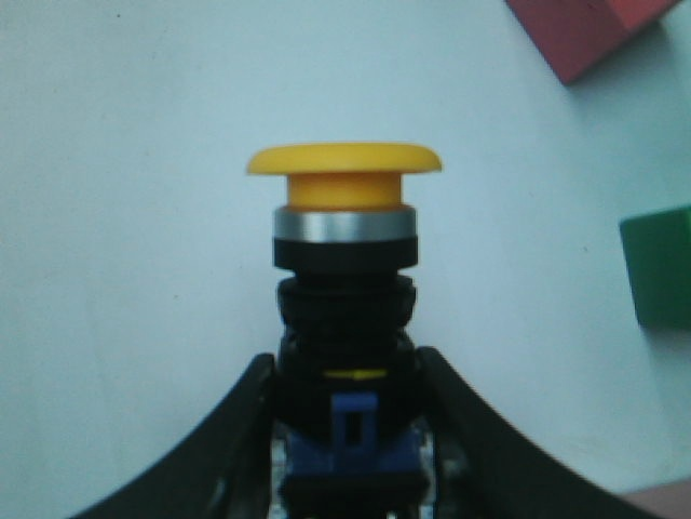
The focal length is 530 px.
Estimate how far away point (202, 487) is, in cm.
6.8
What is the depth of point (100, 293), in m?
0.248
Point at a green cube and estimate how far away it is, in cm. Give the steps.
Location: (655, 240)
Edges: (655, 214), (655, 327)
Size in the image = 327 − 214 = 113 px
Actual size ≈ 5.2 cm
Distance = focal length × actual size ÷ size in the image = 530 × 5.2 ÷ 113 = 24.4 cm
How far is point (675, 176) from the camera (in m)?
0.264
